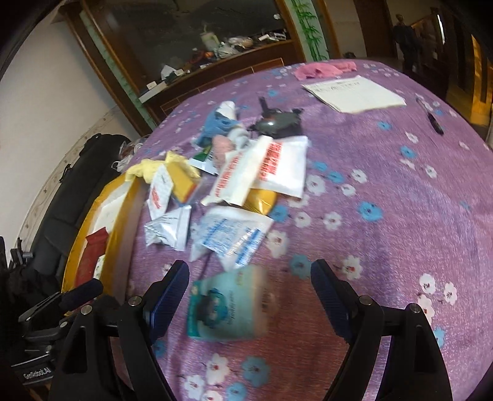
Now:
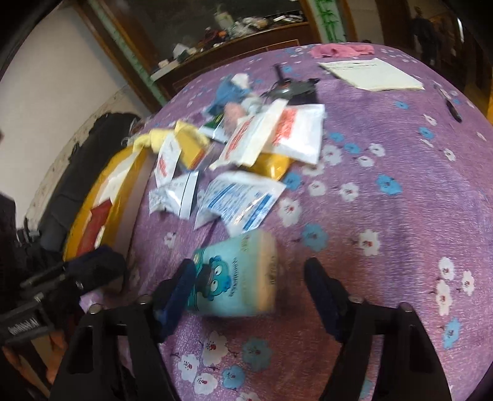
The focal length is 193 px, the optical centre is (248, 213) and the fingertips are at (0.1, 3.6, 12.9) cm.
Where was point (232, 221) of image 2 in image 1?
[225, 255]
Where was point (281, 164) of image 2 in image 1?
[268, 199]
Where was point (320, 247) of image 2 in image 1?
[306, 275]
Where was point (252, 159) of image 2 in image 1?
[241, 197]
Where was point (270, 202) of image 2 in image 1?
[259, 236]
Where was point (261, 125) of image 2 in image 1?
[248, 163]
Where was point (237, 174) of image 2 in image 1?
[227, 210]
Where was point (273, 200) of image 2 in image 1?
[262, 234]
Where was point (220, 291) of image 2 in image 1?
[220, 320]
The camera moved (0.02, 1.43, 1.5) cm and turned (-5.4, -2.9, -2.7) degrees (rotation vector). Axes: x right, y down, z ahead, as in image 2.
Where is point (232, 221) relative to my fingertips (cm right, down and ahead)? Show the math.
Match in image 1: (225, 255)
Lens distortion: too large to triangulate
Estimated depth ≈ 15.8 cm
Right of the camera = (x − centre x) × depth ÷ focal length = (232 − 248) × 15.8 ÷ 193 = -1.3 cm
Down from the camera = (y − centre y) × depth ÷ focal length = (221 − 213) × 15.8 ÷ 193 = 0.7 cm
Offset = (right, down, depth) − fingertips = (-1.3, 0.7, 15.8) − (0.1, 3.6, 12.9) = (-1.4, -2.9, 2.9) cm
Between the fingers? no
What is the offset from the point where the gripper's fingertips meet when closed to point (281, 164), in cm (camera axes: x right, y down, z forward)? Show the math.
Match in image 1: (268, 199)
Lens distortion: small
Corrected for the turn = (268, 199) rotated by (5.4, 2.9, 2.7) degrees = (279, 182)
Disparity in y = 182 − 164 = 18 px
Pixels from centre = 182 − 213 = -31 px
Depth = (focal length × move down − pixels from centre × move ahead) ÷ disparity = (193 × 1.43 − (-31) × 1.5) ÷ 18 = (275.99 − (-46.5)) ÷ 18 = 322.49 ÷ 18 = 17.9 cm
Right of the camera ≈ 3.2 cm
Down from the camera ≈ -4.7 cm
Offset = (right, down, depth) − fingertips = (3.2, -4.7, 17.9) − (0.1, 3.6, 12.9) = (3.1, -8.3, 5.0) cm
Between the fingers? no
